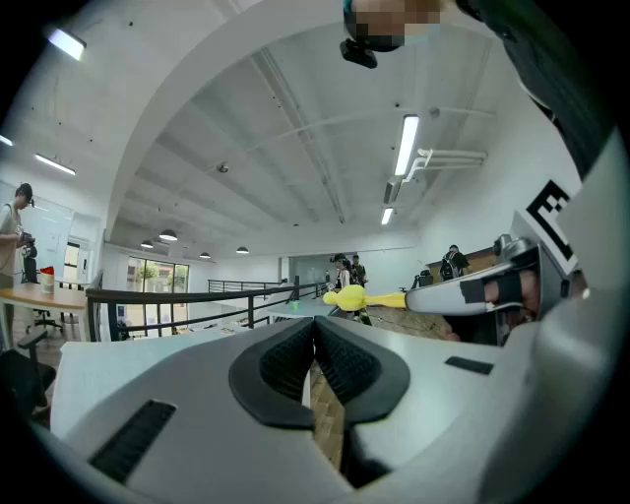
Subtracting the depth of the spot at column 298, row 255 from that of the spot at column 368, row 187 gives -2.68 m.
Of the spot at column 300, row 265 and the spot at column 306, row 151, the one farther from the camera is the spot at column 300, row 265.
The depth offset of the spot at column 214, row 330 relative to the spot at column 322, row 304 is -1.30 m.
